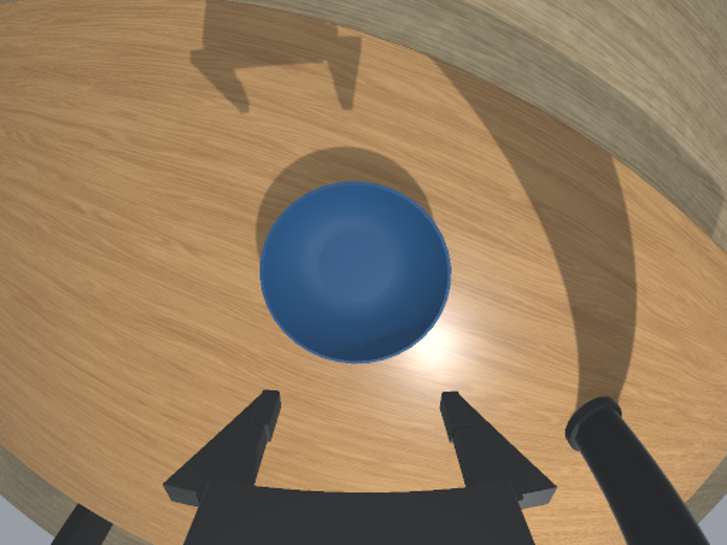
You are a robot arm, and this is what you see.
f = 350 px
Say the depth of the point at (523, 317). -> about 35.4 cm
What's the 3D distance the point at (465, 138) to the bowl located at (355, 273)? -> about 16.4 cm
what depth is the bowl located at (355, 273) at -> about 33.8 cm
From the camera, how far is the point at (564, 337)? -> about 36.2 cm
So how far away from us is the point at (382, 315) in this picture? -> about 34.5 cm
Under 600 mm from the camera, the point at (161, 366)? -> yes
